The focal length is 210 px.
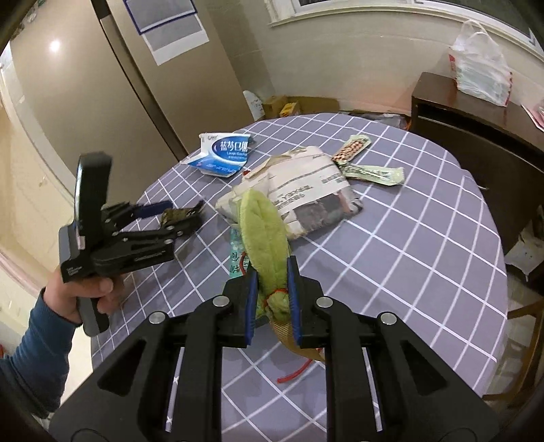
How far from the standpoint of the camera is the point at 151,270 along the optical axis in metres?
0.23

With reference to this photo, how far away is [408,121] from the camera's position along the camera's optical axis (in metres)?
0.77

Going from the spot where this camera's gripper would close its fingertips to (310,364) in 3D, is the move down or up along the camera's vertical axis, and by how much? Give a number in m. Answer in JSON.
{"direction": "down", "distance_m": 0.079}

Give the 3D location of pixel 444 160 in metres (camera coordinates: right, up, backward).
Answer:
(0.223, 0.064, -0.200)

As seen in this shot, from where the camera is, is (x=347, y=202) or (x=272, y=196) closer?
(x=347, y=202)

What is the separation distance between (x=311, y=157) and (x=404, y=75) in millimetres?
925

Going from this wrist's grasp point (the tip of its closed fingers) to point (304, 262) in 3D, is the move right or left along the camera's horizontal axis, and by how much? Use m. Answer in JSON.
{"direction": "right", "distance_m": 0.027}

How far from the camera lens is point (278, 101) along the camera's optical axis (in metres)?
1.22

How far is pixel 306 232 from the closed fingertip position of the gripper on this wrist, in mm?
71

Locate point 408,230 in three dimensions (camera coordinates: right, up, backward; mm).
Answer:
(128, -19, -168)

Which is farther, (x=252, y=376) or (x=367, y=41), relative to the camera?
(x=367, y=41)

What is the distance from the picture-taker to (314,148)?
257 mm

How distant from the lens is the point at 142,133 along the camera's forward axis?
0.72 meters

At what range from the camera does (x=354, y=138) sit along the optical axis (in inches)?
10.82

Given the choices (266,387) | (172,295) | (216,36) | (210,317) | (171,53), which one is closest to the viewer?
(210,317)

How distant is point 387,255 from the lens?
0.16m

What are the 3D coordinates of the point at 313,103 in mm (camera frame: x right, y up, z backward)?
(262, 683, -1211)

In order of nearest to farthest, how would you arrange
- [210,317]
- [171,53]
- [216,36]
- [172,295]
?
[210,317]
[172,295]
[171,53]
[216,36]

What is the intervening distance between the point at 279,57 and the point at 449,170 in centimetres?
130.5

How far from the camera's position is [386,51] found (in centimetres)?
66.1

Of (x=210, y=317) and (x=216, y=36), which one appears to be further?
(x=216, y=36)

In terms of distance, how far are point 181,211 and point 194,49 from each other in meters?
0.90

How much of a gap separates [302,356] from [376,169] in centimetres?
21.2

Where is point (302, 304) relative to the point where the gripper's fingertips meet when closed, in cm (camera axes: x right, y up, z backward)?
(1.1, -0.2, 5.0)

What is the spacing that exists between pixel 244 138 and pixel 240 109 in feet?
2.85

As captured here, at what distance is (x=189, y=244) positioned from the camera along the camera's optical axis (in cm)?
24.3

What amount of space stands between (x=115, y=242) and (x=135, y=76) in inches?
32.90
